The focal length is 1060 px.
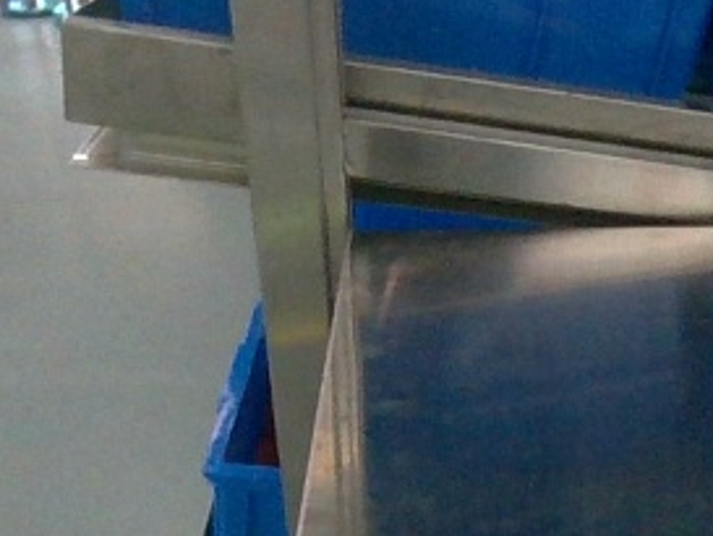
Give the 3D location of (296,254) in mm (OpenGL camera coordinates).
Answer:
(-41, 8, -745)

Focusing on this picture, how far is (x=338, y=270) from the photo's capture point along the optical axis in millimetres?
751

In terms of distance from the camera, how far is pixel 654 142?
2.483 feet

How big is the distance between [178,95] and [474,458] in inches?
14.96

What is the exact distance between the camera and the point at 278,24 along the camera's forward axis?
0.68 m

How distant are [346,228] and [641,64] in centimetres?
28.0

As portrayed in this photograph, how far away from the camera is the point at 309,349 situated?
779mm

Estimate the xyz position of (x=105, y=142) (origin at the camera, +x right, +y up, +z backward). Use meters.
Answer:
(-0.181, 0.089, -0.803)

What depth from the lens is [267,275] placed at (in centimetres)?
74.9

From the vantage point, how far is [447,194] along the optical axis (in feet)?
2.48

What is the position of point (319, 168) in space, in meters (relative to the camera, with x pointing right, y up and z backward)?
(-0.024, 0.065, -0.717)

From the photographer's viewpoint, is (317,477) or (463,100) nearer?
(317,477)

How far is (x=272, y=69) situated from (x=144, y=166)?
155 millimetres

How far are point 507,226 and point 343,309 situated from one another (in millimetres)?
191

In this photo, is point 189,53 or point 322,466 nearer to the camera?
point 322,466

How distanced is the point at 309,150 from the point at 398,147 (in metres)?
0.06

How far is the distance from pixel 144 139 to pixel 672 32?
407 millimetres

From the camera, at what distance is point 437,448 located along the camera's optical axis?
490 mm

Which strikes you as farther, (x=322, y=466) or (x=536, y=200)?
(x=536, y=200)

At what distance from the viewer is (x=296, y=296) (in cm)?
76.0

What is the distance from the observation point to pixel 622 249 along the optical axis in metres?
0.69
